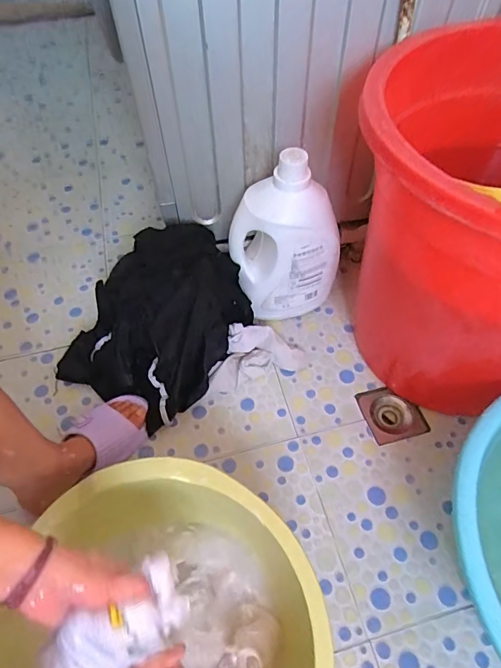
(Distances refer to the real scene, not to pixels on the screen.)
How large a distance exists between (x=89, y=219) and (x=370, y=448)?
2.866 feet

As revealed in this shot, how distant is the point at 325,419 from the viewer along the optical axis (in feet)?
2.487

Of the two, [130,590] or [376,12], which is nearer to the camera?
[130,590]

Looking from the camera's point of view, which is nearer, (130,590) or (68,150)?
(130,590)

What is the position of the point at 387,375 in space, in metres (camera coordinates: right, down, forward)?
(0.249, 0.076, 0.767)

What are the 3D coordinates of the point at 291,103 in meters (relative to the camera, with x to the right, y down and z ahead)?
(0.069, -0.383, 0.700)

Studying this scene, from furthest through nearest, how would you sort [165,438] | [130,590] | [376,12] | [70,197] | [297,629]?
1. [70,197]
2. [165,438]
3. [376,12]
4. [297,629]
5. [130,590]

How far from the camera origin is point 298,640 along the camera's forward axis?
1.771 feet

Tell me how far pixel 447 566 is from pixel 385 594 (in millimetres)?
104

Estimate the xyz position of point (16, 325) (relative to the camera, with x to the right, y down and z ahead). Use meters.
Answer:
(-0.493, -0.018, 0.892)

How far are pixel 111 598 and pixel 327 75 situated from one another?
751mm

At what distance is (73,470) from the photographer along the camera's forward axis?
64.8cm

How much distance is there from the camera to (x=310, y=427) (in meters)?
0.750

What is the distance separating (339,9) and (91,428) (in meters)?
0.737

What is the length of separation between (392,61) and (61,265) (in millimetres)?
808

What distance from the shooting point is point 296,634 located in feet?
1.778

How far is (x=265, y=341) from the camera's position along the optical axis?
0.820m

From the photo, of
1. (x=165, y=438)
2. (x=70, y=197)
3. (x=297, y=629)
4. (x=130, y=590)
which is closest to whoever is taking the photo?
(x=130, y=590)

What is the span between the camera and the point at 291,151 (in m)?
0.647

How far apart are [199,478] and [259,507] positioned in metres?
0.083

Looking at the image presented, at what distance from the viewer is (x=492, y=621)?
447mm

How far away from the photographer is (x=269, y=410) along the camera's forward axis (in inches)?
30.36

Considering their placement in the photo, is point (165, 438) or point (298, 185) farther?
point (165, 438)
